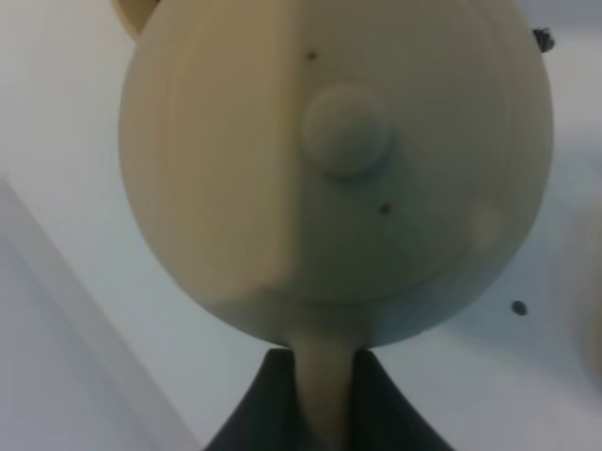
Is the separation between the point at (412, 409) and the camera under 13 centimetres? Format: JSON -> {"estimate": true}
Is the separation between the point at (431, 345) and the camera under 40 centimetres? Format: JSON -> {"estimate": true}
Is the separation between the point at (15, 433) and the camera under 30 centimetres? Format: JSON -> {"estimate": false}
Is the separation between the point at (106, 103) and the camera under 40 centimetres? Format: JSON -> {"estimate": true}
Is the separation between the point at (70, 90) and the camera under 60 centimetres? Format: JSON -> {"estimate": true}
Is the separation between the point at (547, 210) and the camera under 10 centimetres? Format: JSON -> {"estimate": false}
